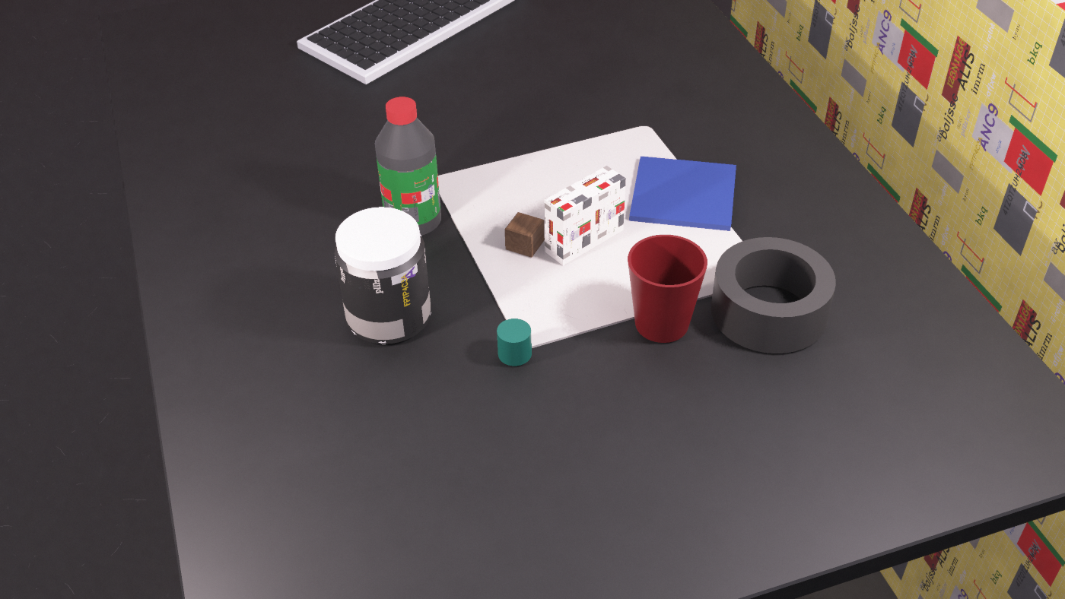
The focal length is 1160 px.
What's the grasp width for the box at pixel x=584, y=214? Measured across, the box at pixel x=584, y=214 comes to 9.6cm.
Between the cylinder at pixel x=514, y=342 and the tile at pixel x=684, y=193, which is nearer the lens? In the depth comparison of the tile at pixel x=684, y=193 and the cylinder at pixel x=514, y=342, the closer one is the cylinder.
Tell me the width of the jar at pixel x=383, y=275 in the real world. The width across the jar at pixel x=383, y=275 works out to 8.0cm.
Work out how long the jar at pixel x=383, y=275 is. Taking its longest dimension, the jar at pixel x=383, y=275 measures about 12.8cm.
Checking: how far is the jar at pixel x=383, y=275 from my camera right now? The estimated depth of the jar at pixel x=383, y=275 from the camera is 104.8cm.
